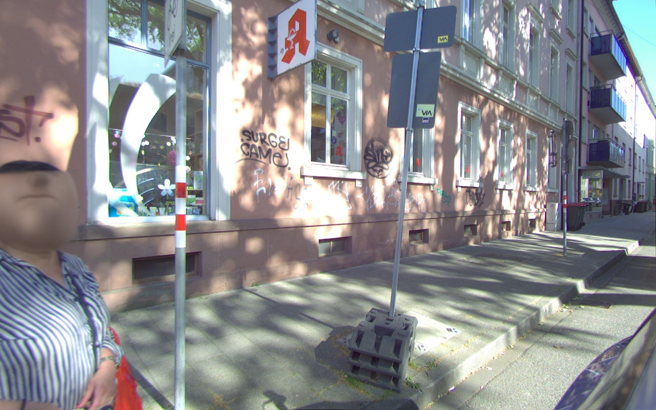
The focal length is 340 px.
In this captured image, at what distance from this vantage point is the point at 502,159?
35.8ft

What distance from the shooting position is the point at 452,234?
8381 mm

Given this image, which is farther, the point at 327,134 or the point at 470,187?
the point at 470,187

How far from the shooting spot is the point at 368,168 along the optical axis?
625 centimetres

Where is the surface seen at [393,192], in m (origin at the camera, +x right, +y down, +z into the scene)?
(1.43, -0.18, 6.91)

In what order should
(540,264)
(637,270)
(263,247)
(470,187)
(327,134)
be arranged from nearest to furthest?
(263,247) < (327,134) < (540,264) < (637,270) < (470,187)

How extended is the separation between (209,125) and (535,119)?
12350mm

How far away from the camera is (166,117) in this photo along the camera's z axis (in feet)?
25.5

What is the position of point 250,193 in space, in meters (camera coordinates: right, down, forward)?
(-1.02, -0.10, 4.73)

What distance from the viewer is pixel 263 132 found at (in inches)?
191

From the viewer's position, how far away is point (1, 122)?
9.93 ft

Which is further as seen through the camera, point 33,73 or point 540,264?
point 540,264

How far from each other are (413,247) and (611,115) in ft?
68.6

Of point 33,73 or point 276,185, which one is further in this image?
point 276,185

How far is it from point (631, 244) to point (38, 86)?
13.7 m

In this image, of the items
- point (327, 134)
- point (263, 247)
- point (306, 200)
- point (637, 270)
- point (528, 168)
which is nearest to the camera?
point (263, 247)

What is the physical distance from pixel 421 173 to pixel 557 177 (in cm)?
1020

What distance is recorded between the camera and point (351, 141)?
20.6ft

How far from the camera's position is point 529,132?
12242mm

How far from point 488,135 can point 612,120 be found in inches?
710

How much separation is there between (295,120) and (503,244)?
6832mm

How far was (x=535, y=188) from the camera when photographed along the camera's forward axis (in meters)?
12.4

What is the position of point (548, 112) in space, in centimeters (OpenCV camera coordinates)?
(894, -339, 1349)
